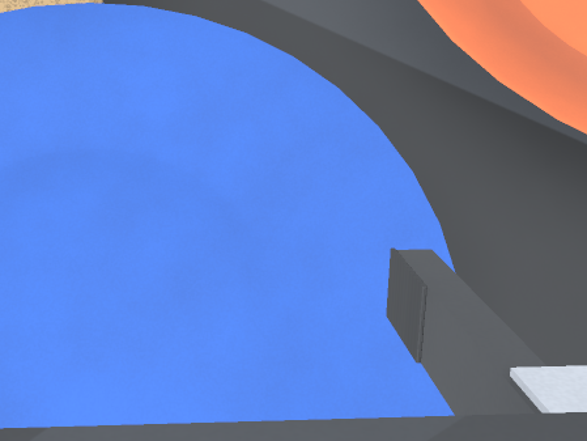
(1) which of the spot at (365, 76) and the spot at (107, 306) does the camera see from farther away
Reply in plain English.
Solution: The spot at (365, 76) sits farther back.
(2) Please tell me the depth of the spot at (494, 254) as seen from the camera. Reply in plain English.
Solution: I'd estimate 0.231 m.
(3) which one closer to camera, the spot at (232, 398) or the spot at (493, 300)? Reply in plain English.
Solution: The nearer one is the spot at (232, 398).
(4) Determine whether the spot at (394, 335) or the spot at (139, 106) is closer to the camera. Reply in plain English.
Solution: It looks like the spot at (394, 335) is nearer.
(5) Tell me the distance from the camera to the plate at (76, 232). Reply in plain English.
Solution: Somewhere near 0.211 m.
